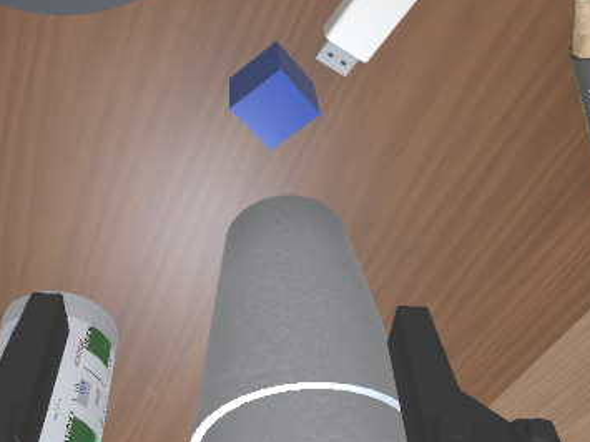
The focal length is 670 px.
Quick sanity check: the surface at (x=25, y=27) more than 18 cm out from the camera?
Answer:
Yes.
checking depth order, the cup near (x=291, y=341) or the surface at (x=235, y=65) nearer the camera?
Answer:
The cup near (x=291, y=341).
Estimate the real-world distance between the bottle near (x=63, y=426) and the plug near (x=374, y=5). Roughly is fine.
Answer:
Approx. 21 cm.
